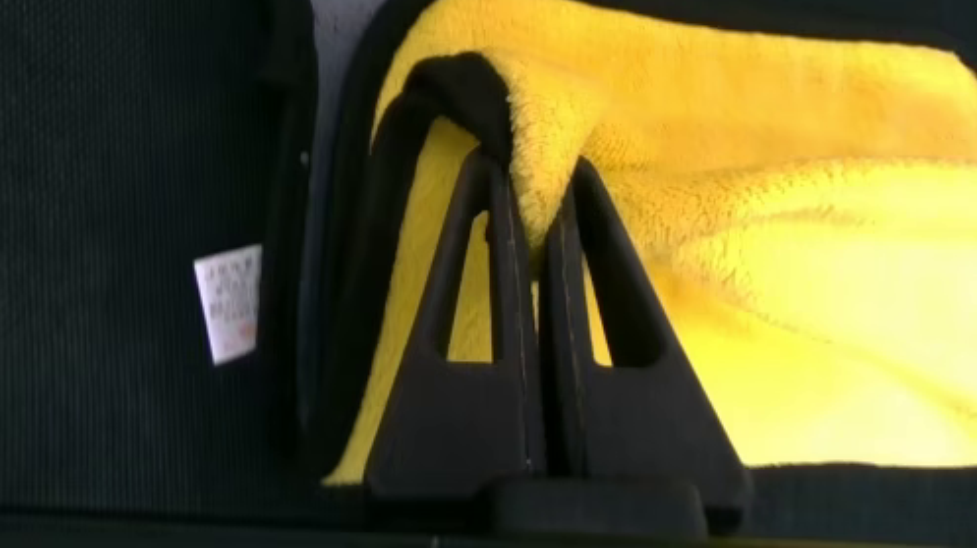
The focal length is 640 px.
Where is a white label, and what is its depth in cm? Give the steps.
Location: (230, 303)
Edge pixels: (226, 252), (245, 354)
Size in pixels = √((245 − 226)² + (354 − 252)²) = 104 px
Physical size ≈ 2.5 cm
Depth = focal length × physical size ÷ size in pixels = 640 × 2.5 ÷ 104 = 15.4 cm
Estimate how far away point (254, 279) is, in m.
0.155
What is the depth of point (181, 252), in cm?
15.0
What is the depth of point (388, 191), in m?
0.152
